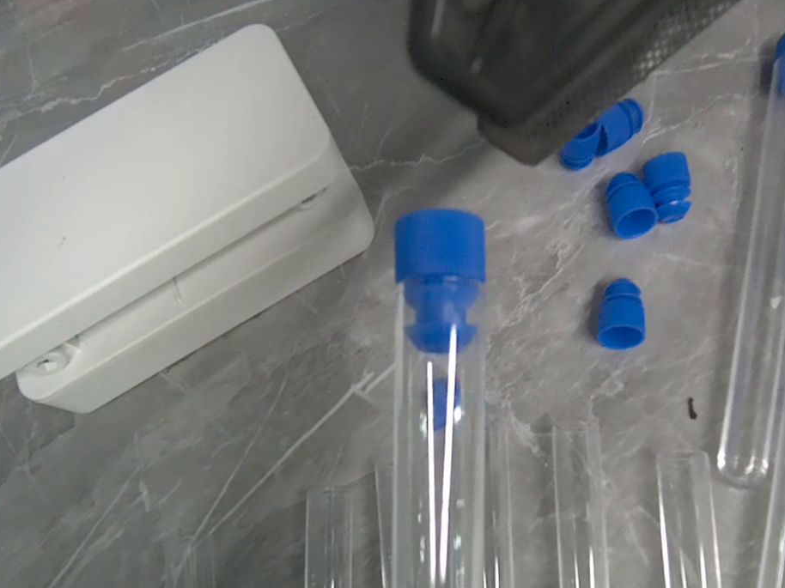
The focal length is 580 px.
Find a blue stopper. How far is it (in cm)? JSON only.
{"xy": [621, 330], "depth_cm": 20.1}
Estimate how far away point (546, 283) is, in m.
0.214
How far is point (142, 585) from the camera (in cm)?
20.4
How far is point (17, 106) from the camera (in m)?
0.288
